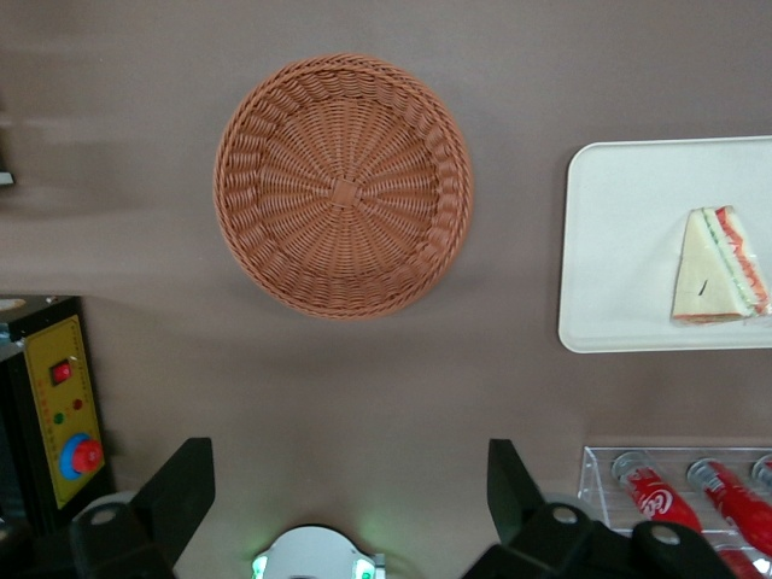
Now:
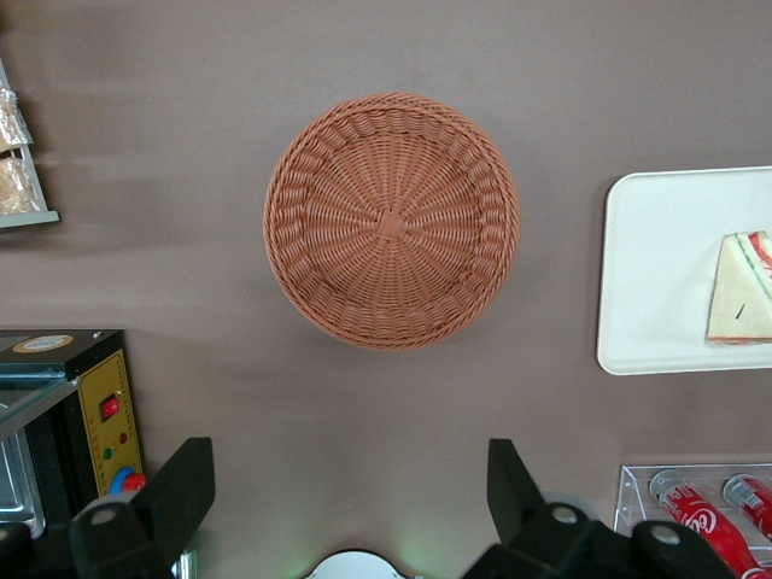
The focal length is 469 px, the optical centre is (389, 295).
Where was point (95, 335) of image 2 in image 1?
[49, 300]
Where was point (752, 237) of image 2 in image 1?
[718, 211]
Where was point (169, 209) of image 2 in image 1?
[124, 173]
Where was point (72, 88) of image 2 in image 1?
[22, 46]
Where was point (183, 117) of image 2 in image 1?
[137, 79]
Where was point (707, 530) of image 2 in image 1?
[661, 510]
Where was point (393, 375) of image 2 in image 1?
[351, 348]
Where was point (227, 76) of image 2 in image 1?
[180, 37]
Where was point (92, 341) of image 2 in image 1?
[44, 305]
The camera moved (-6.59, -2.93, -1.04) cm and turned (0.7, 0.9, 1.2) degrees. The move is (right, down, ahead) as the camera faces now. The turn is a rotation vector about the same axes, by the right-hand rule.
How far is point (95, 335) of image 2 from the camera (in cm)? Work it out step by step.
Match in image 1: (49, 300)
Lens distortion: small
Corrected for the turn = (49, 300) rotated by (-0.7, -0.9, -1.2) degrees = (38, 313)
Parallax in x = 38 − 95 = -57 px
Pixels from centre = 38 − 389 = -351 px
Depth = (focal length × move right − pixels from centre × move ahead) / parallax = (469 × (-6.59) − (-351) × (-1.04)) / (-57) = (-3090.71 − 365.04) / (-57) = -3455.75 / (-57) = 60.6 cm
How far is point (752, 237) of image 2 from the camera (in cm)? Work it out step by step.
Match in image 1: (718, 211)
Lens distortion: small
Corrected for the turn = (718, 211) rotated by (-0.7, -0.9, -1.2) degrees = (705, 211)
Parallax in x = 705 − 752 = -47 px
Pixels from centre = 705 − 389 = 316 px
Depth = (focal length × move right − pixels from centre × move ahead) / parallax = (469 × (-6.59) − 316 × (-1.04)) / (-47) = (-3090.71 − (-328.64)) / (-47) = -2762.07 / (-47) = 58.8 cm
